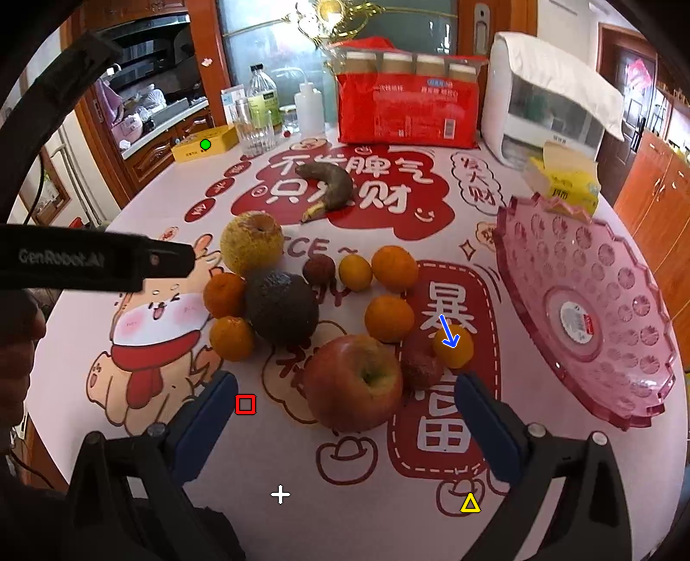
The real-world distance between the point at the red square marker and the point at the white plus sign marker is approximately 80 mm.
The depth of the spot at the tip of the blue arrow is 187 mm.
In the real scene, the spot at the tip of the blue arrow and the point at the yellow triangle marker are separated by 127 mm, point to point.
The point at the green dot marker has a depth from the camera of 499 mm.
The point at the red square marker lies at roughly 193 mm from the camera.
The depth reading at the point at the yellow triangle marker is 135 mm.
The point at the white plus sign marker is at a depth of 150 mm.
